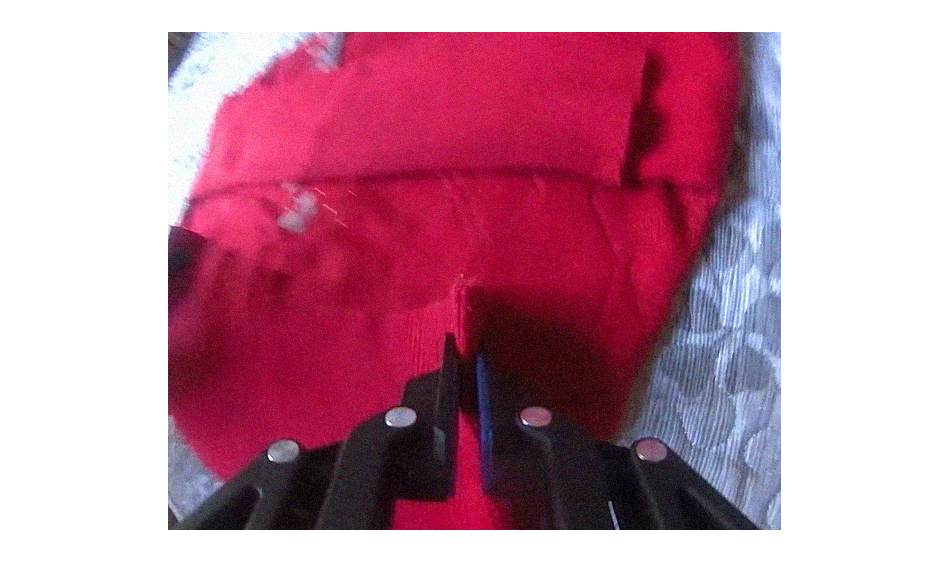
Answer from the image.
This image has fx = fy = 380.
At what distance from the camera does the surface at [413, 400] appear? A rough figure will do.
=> 9 cm
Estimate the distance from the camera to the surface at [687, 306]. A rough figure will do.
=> 13 cm
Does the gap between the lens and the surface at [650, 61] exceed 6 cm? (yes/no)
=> yes
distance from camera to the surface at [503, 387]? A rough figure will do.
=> 10 cm
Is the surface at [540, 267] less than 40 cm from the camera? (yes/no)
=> yes
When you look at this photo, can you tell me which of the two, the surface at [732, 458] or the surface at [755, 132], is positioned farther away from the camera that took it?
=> the surface at [755, 132]
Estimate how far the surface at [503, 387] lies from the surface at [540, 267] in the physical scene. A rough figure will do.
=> 7 cm
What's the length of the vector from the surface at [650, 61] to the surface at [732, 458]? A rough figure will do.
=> 19 cm
